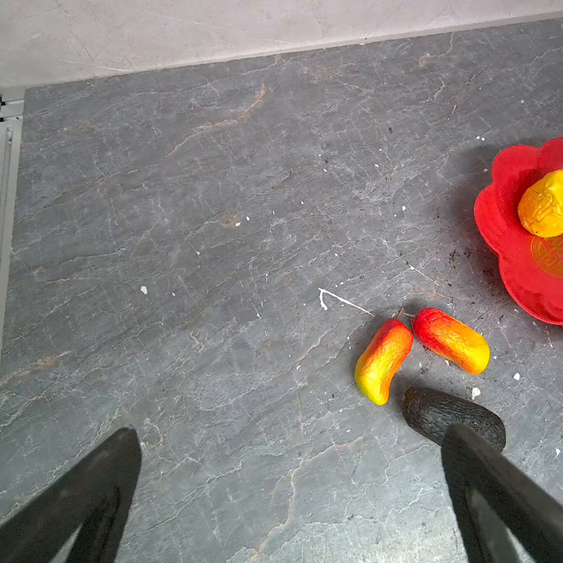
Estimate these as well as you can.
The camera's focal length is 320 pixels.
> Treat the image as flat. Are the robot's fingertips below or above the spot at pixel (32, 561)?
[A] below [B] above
[B] above
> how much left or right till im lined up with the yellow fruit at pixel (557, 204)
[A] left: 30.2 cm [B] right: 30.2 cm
[B] right: 30.2 cm
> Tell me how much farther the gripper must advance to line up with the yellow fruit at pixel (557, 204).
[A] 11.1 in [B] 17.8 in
[A] 11.1 in
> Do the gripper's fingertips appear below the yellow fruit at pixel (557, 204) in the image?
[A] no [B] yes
[B] yes
